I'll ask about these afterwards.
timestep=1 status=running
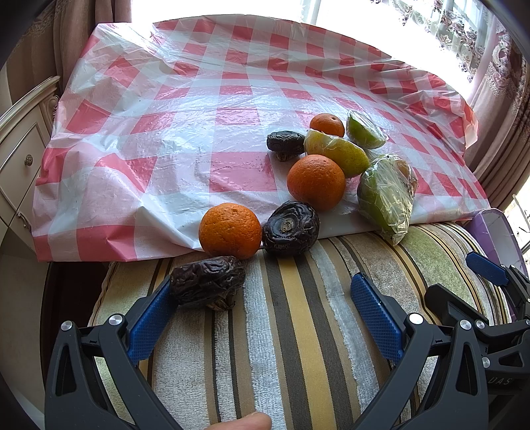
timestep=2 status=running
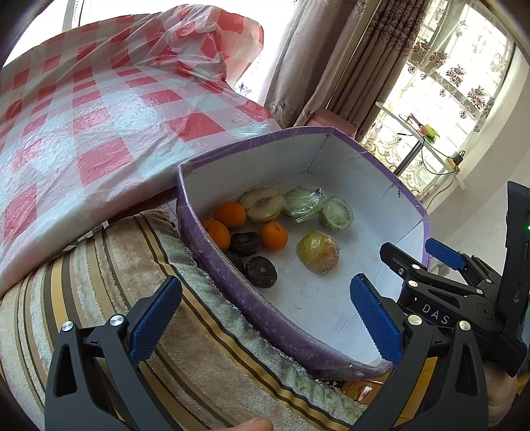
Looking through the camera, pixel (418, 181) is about 54.7 inches away.
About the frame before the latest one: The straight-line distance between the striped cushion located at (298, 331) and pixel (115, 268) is 5.1 inches.
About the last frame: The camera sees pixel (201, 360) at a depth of 3.3 inches.
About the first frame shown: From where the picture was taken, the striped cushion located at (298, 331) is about 3.4 inches away.
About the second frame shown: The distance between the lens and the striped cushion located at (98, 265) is 3.8 inches.
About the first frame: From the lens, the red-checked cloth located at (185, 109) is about 9.5 inches away.
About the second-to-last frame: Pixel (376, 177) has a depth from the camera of 5.1 inches.
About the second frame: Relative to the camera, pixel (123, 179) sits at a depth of 5.5 inches.
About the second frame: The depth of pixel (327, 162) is 14.8 inches.
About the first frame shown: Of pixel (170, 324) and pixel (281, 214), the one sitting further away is pixel (281, 214).
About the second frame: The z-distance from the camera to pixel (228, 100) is 10.9 inches.
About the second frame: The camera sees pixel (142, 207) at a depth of 6.5 inches.
